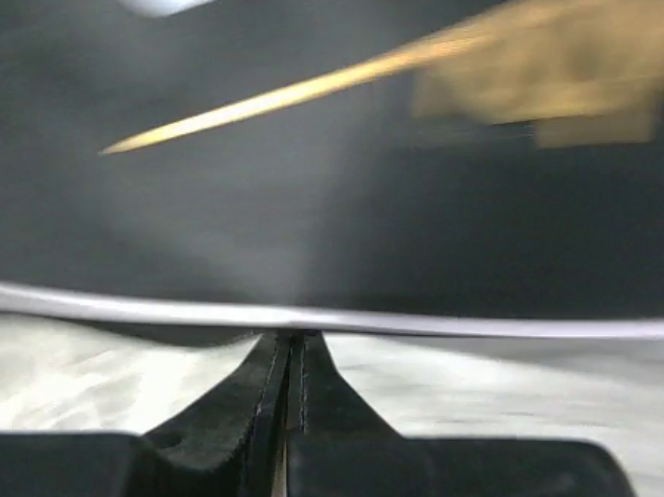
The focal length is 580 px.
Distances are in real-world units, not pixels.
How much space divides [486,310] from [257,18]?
84 mm

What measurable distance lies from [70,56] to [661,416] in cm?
16.3

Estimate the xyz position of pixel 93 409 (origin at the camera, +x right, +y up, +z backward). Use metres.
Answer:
(-0.087, -0.058, -0.206)

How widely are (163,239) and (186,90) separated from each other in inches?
1.63

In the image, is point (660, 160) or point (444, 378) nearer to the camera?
point (660, 160)

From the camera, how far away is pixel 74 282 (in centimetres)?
16.7

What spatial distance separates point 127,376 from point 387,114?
132 millimetres

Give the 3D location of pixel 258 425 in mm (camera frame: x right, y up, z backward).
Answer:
(-10, -25, -80)

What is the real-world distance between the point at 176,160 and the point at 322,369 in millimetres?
57

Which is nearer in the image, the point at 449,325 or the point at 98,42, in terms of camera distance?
the point at 98,42

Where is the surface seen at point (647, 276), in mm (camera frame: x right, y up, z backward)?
(68, -6, -127)

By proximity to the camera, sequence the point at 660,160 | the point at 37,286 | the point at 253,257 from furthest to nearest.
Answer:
the point at 37,286 > the point at 253,257 > the point at 660,160

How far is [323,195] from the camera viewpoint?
0.123 m

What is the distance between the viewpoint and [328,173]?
0.393ft

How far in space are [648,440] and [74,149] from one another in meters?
0.162

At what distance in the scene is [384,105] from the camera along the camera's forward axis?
10.8 centimetres

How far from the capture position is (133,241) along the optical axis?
0.147 metres

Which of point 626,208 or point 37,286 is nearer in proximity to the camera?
point 626,208

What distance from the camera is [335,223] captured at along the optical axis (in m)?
0.128

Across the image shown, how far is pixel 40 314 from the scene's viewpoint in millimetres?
180

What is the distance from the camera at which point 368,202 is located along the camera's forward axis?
0.402ft

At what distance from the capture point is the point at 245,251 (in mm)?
139

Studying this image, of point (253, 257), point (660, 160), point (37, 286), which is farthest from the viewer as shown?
point (37, 286)
